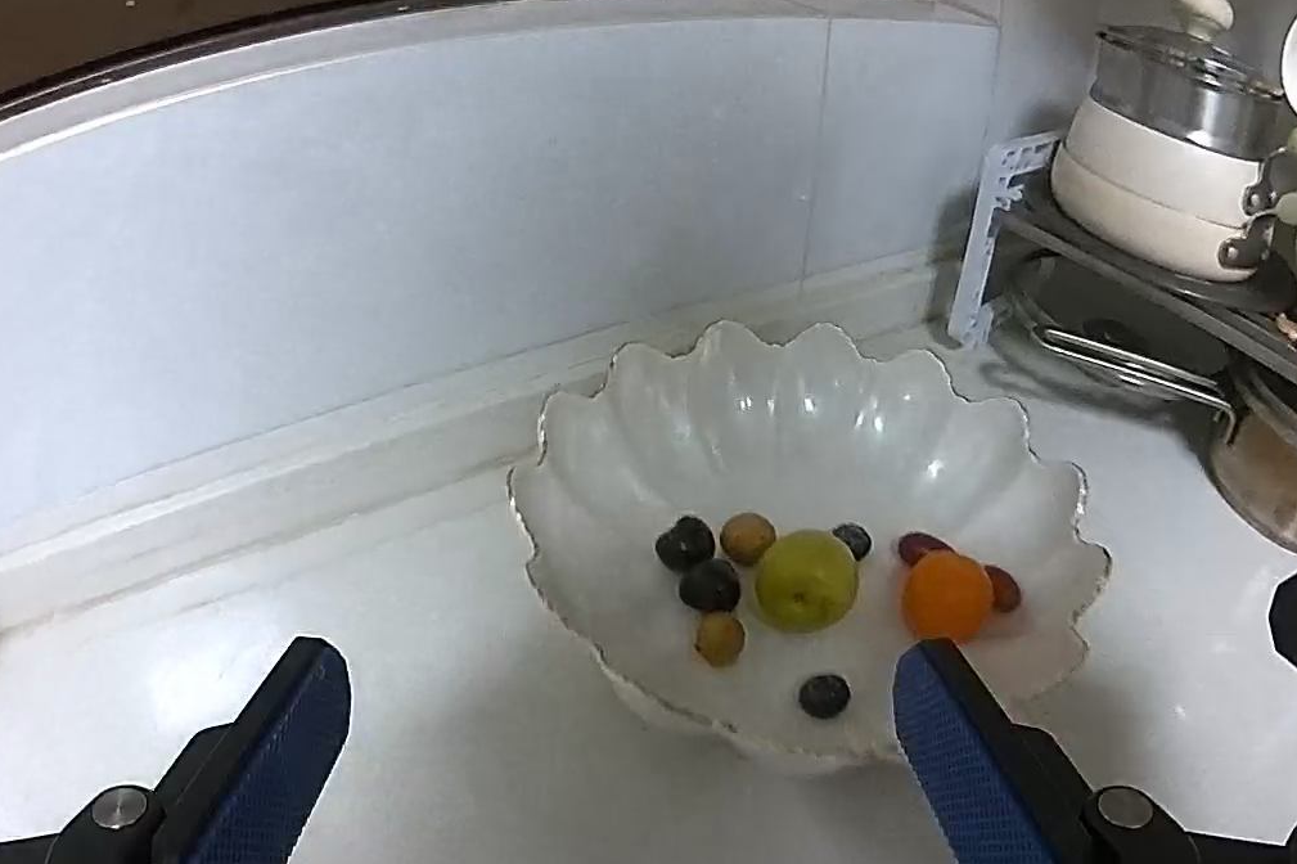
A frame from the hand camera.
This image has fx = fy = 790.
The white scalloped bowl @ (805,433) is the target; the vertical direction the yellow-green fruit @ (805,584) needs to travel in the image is up.
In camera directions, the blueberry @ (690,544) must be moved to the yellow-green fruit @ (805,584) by 4.7 centimetres to the right, 1.2 centimetres down and 4.3 centimetres back.
